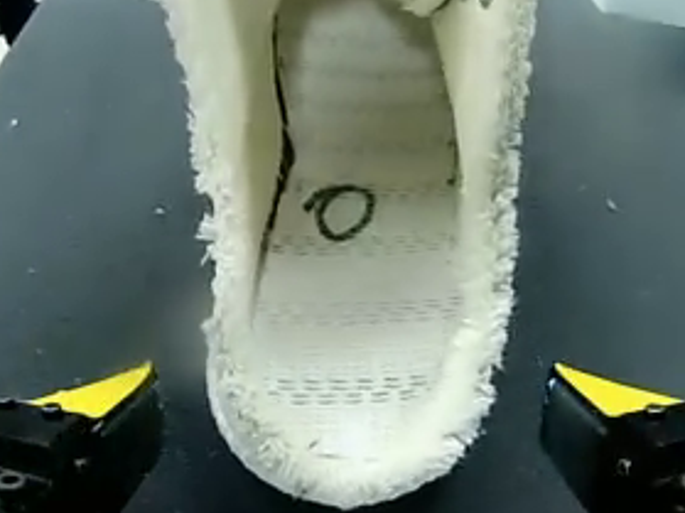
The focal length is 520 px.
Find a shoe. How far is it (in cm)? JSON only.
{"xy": [362, 153], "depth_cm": 19.6}
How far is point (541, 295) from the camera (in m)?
0.174
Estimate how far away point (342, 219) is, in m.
0.175
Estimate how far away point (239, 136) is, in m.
0.132
